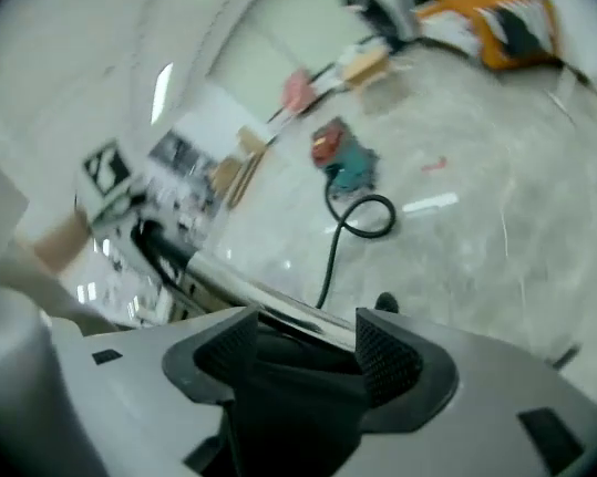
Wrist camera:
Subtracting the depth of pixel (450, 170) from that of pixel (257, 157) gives 4212 mm.
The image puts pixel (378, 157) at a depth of 1109 mm.
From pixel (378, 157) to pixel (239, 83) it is 4209 mm.
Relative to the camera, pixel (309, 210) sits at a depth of 1524 mm.
